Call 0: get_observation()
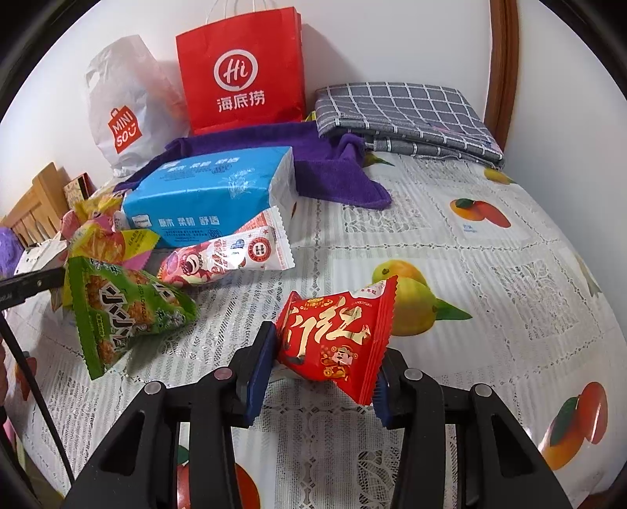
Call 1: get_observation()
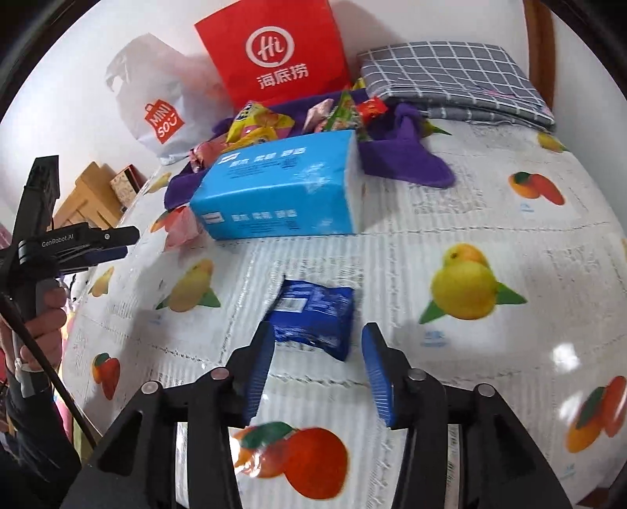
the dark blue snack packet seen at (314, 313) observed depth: 15.0 centimeters
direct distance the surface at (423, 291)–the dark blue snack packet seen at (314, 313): 7.8 centimeters
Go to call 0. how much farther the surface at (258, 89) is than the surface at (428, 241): 14.5 centimeters
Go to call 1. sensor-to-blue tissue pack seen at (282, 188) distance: 17.5 centimeters
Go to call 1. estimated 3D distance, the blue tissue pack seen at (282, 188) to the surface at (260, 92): 33.6 centimeters
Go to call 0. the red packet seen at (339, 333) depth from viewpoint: 9.7 centimeters
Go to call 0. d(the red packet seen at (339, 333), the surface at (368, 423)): 5.1 centimeters
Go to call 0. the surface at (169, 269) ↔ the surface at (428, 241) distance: 20.6 centimeters
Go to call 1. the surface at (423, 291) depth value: 15.9 centimeters
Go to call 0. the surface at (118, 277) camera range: 9.4 centimeters
